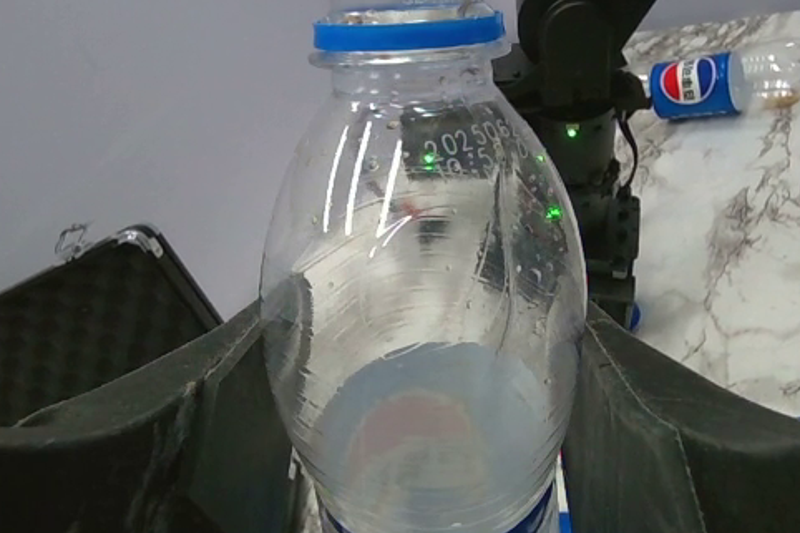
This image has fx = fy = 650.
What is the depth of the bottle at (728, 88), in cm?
61.8
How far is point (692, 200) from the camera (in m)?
0.574
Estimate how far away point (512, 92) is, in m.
0.356
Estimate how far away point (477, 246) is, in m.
0.095
